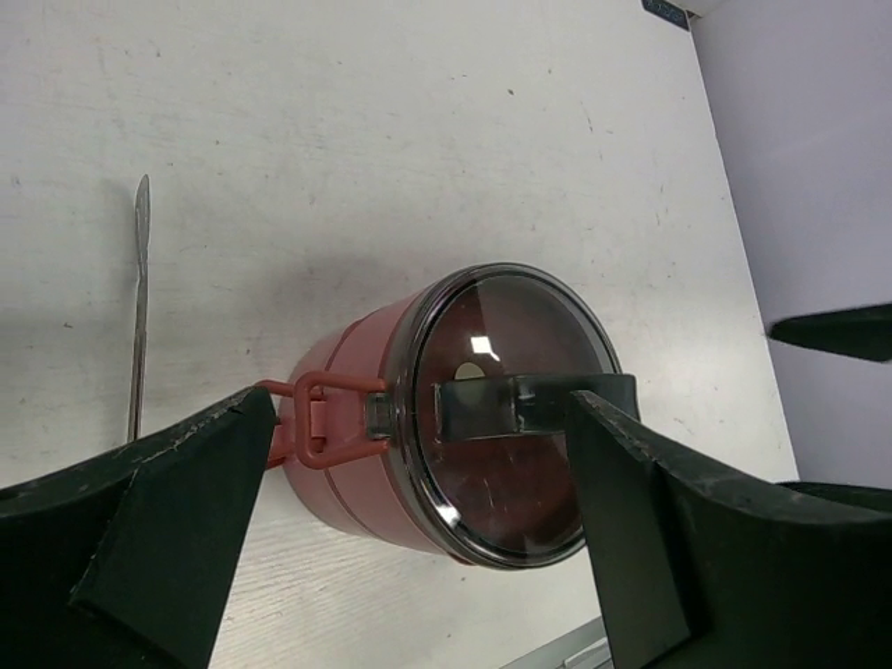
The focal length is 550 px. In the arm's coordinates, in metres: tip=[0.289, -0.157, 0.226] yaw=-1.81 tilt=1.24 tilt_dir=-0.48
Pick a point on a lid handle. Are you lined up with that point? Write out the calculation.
Lid handle: at (519, 404)
Going straight down, the gripper lands at: (304, 429)
Gap right in the picture ≈ 0.066 m
Gap up in the picture ≈ 0.010 m
Picture right, in the arm's axes = (cos(yaw), sin(yaw)) = (cos(-1.81), sin(-1.81)) = (-0.237, -0.972)
Picture up, in the arm's axes = (-sin(yaw), cos(yaw)) = (0.972, -0.237)
Move = gap right × picture right + gap up × picture up = 0.066 × (-0.237, -0.972) + 0.010 × (0.972, -0.237) = (-0.006, -0.067) m
Target = tip + move = (0.289, -0.157) + (-0.006, -0.067) = (0.283, -0.224) m
Distance to move = √((-0.006)² + (-0.067)²) = 0.067 m
Lined up (within 0.02 m)? 0.067 ≥ 0.02, so no
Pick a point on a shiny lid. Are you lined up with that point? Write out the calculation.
Shiny lid: at (506, 324)
Going straight down, the gripper lands at: (304, 429)
Gap right in the picture ≈ 0.089 m
Gap up in the picture ≈ 0.055 m
Picture right, in the arm's axes = (cos(yaw), sin(yaw)) = (cos(-1.81), sin(-1.81)) = (-0.237, -0.972)
Picture up, in the arm's axes = (-sin(yaw), cos(yaw)) = (0.972, -0.237)
Move = gap right × picture right + gap up × picture up = 0.089 × (-0.237, -0.972) + 0.055 × (0.972, -0.237) = (0.032, -0.100) m
Target = tip + move = (0.289, -0.157) + (0.032, -0.100) = (0.321, -0.257) m
Distance to move = √(0.032² + (-0.100)²) = 0.105 m
Lined up (within 0.02 m)? 0.105 ≥ 0.02, so no
